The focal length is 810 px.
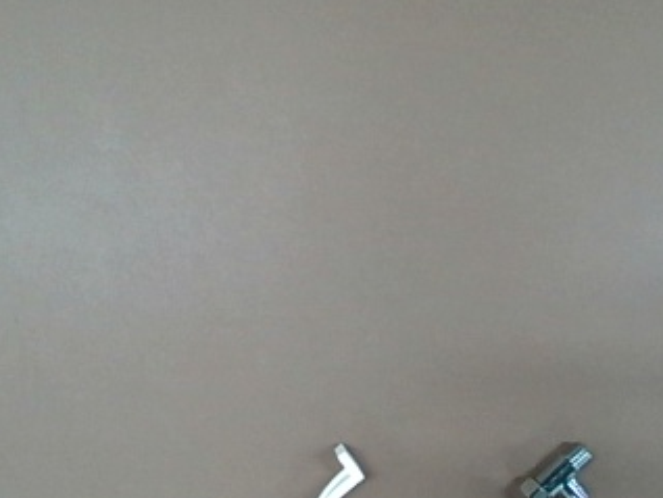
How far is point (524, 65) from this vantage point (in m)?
0.619

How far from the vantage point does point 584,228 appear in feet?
2.014

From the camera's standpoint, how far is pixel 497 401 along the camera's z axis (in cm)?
60.8

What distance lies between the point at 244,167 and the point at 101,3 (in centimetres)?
15.8

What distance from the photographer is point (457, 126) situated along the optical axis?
24.29 inches

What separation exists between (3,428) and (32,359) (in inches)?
2.24

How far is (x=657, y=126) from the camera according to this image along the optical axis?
617mm

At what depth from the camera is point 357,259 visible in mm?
613

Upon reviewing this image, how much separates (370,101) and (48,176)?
244 mm

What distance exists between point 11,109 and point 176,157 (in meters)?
0.124

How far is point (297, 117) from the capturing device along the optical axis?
24.29 inches

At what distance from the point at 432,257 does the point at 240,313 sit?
0.494ft

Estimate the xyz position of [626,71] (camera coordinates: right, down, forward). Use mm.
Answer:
(224, -133, 619)

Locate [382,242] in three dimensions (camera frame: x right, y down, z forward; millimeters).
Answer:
(39, -3, 613)

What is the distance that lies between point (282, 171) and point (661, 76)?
0.297m

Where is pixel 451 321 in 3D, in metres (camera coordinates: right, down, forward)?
(0.092, 0.056, 0.611)

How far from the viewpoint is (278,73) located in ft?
2.028

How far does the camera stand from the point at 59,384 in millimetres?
609
